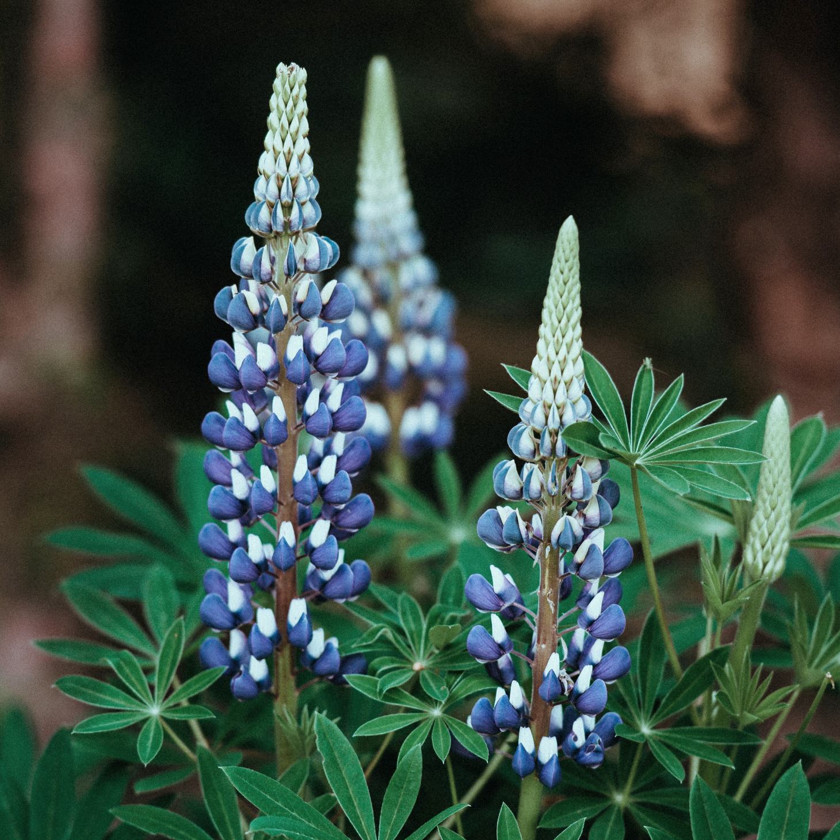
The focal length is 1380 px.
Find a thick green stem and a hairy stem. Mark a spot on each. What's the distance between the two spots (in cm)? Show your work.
Thick green stem: at (653, 576), depth ≈ 46.7 cm
Hairy stem: at (284, 577), depth ≈ 49.2 cm
Gap in the image plane ≈ 12.7 cm
Depth gap = 49.2 - 46.7 = 2.5 cm
Distance = √(gap in the image plane² + depth gap²) = √(12.7² + 2.5²) = 12.9 cm
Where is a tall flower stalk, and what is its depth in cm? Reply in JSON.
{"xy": [270, 427], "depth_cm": 46.8}
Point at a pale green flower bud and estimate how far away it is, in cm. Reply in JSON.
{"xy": [560, 337], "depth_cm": 43.1}
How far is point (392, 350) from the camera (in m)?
0.692
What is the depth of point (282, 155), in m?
0.470
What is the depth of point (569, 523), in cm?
44.2
